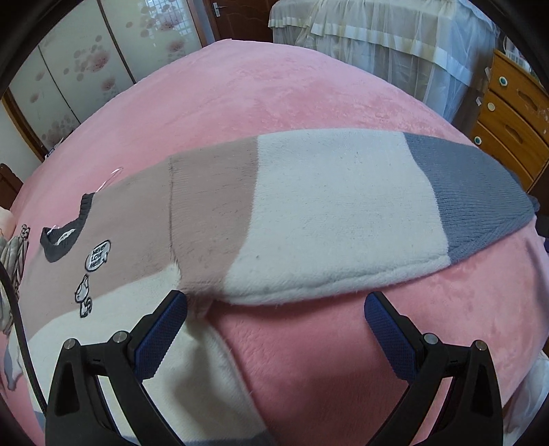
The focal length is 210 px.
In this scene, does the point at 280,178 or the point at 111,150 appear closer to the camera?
the point at 280,178

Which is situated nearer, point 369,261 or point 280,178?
point 369,261

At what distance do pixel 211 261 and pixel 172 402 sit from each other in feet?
0.292

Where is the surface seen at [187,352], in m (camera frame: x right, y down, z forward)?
(-0.048, 0.067, 0.098)

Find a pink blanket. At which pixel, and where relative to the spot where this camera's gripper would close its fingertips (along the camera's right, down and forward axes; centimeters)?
(275,96), offset (0.3, -20.3, 9.1)

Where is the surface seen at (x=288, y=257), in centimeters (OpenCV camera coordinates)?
(0.8, 1.2, 10.4)

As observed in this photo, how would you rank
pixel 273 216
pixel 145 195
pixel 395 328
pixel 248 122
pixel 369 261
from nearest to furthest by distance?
pixel 395 328 < pixel 369 261 < pixel 273 216 < pixel 145 195 < pixel 248 122

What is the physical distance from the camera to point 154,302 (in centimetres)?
11.1

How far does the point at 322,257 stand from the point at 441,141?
0.171 m

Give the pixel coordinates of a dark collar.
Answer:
[63,237]

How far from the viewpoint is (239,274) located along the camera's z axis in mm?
102

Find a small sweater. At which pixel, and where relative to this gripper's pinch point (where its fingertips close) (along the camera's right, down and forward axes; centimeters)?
(206,213), offset (-4.3, -4.8, 0.3)

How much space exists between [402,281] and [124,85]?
2216mm

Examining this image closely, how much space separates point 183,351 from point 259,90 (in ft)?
0.983

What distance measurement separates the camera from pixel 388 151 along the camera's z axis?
0.441 ft

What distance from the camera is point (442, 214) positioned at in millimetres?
104

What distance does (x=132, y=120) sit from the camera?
313mm

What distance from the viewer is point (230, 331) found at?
105 millimetres

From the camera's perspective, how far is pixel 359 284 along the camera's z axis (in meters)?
0.098

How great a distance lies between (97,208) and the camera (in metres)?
0.170
